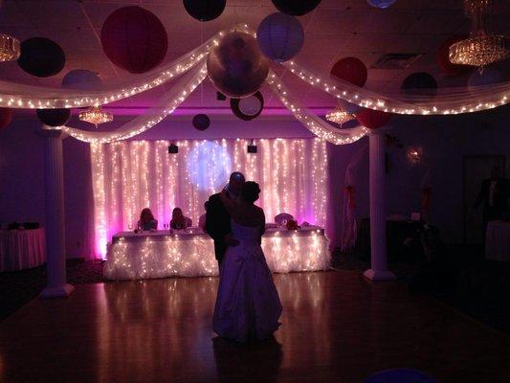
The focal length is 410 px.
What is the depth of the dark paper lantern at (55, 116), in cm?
480.1
